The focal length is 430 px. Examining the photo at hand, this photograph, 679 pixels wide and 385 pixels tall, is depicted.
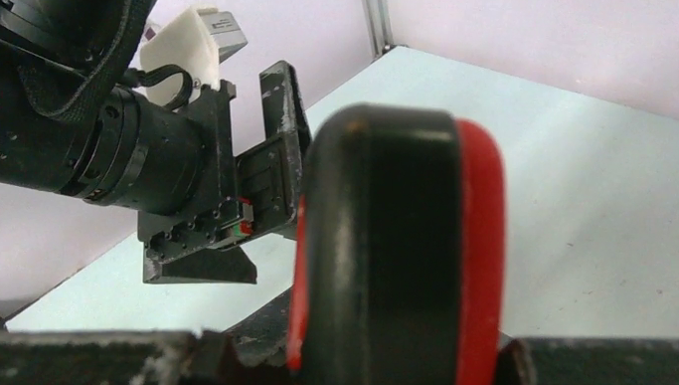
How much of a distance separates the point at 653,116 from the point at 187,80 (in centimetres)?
54.3

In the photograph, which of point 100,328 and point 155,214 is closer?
point 155,214

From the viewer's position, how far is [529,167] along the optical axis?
0.50 m

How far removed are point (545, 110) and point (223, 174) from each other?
49.1 cm

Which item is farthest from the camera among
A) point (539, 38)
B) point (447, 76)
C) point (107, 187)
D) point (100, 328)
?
point (447, 76)

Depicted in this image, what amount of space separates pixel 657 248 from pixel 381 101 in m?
0.41

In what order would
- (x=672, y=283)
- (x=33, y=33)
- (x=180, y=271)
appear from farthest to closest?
1. (x=672, y=283)
2. (x=180, y=271)
3. (x=33, y=33)

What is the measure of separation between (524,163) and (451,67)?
25.9 cm

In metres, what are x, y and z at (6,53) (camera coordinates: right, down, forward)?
(-0.124, -0.052, 0.168)

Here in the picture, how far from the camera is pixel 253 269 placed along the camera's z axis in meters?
0.33

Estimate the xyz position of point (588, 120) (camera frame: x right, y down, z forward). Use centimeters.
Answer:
(31.9, -9.2, 53.2)

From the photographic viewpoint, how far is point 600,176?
0.46 meters

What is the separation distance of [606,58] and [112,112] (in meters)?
0.57

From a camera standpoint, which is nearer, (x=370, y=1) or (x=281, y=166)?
(x=281, y=166)

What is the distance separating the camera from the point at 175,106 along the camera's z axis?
0.26 m

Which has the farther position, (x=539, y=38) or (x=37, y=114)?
(x=539, y=38)

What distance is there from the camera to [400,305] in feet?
0.15

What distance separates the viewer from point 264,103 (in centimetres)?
25.3

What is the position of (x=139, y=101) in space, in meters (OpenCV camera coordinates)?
(-0.096, -0.044, 0.214)

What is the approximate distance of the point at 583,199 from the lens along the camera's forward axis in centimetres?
44.7

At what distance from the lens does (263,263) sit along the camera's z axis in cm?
48.7

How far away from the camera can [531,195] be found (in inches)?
18.37

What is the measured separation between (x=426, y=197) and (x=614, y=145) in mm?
549
